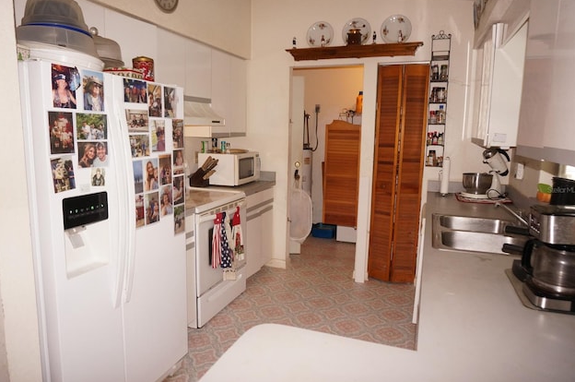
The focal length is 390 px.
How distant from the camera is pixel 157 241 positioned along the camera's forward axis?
2222 millimetres

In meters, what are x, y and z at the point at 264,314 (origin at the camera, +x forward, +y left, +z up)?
(3.31, 0.20, -1.03)

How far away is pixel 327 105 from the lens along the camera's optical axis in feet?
18.9

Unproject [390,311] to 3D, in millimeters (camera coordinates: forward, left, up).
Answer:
(3408, -887, -1039)

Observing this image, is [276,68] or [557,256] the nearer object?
[557,256]

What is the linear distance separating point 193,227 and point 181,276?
425mm

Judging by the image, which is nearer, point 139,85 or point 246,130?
point 139,85

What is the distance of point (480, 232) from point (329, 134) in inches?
118

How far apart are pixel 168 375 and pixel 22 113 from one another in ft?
5.65

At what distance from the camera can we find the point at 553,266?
54.3 inches

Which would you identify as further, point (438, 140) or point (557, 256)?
point (438, 140)

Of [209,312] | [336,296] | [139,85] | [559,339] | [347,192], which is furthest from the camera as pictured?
[347,192]

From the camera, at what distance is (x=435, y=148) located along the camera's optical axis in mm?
3724

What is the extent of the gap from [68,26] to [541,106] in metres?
1.99

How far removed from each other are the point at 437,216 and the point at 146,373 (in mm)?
2060

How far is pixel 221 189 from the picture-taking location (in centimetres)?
356

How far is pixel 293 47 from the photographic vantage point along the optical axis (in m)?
4.00

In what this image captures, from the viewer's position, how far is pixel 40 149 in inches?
61.7

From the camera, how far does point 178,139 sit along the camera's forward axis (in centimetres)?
237

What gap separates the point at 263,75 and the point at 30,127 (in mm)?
2965

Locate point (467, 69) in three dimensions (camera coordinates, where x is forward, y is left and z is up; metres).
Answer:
(3.56, -1.63, 1.09)

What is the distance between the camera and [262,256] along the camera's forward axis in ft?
13.6

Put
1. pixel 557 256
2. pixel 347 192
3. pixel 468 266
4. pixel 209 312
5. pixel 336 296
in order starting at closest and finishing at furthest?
pixel 557 256 → pixel 468 266 → pixel 209 312 → pixel 336 296 → pixel 347 192
